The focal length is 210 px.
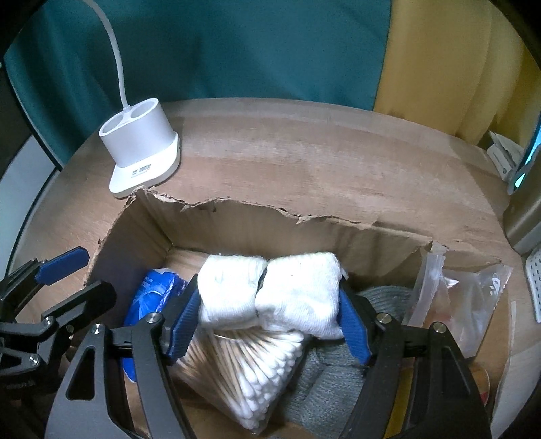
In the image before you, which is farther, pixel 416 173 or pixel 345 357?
pixel 416 173

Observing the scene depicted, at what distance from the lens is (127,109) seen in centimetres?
18.8

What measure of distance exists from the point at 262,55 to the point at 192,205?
0.875 feet

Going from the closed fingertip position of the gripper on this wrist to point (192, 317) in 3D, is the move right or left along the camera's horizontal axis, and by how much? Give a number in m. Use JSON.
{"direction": "left", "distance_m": 0.036}

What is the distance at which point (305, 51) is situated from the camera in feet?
0.697

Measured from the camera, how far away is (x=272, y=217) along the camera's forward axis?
0.311 ft

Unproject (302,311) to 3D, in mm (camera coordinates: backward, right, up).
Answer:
(-86, 15, -40)

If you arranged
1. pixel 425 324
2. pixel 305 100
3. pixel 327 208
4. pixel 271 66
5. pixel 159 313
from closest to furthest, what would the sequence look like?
pixel 159 313
pixel 425 324
pixel 327 208
pixel 271 66
pixel 305 100

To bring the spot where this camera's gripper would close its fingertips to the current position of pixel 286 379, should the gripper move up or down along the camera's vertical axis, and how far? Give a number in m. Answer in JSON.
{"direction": "down", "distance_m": 0.046}

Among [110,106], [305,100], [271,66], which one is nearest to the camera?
[271,66]

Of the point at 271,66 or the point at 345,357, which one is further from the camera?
the point at 271,66

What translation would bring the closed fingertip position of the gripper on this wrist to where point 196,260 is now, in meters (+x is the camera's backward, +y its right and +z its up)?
(-0.024, -0.056, 0.006)

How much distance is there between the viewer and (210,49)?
0.229 metres

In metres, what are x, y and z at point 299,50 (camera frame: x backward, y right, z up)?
(-0.213, 0.044, 0.237)

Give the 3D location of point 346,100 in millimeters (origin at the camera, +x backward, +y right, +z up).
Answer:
(-271, 124, 190)

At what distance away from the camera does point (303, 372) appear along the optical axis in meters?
0.089

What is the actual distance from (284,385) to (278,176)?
6.95 inches

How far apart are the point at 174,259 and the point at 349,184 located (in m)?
0.173

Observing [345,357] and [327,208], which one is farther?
[327,208]

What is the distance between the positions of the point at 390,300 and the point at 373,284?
1.5 cm

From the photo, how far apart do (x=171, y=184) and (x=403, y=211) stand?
241mm

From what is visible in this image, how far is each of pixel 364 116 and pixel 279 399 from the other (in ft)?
1.113

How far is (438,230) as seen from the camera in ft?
0.499

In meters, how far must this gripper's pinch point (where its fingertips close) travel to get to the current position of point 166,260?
0.089

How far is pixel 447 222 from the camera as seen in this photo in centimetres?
15.4

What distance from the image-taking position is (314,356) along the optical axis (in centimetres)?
9.1

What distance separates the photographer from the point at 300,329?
0.087 meters
